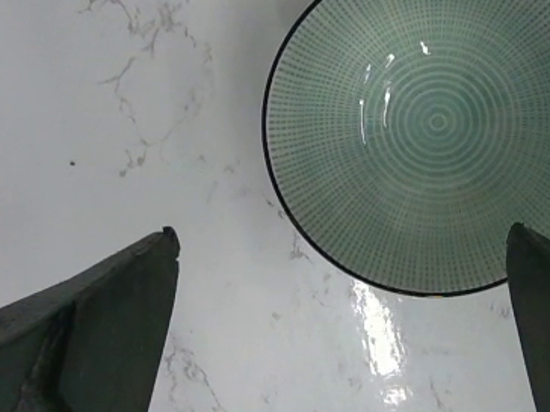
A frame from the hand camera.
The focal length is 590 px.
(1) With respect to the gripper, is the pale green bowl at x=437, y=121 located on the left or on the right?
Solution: Right
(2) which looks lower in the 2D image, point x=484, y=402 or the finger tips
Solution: Point x=484, y=402
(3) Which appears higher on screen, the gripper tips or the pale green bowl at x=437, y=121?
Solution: The pale green bowl at x=437, y=121
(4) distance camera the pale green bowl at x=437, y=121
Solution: 0.236 metres
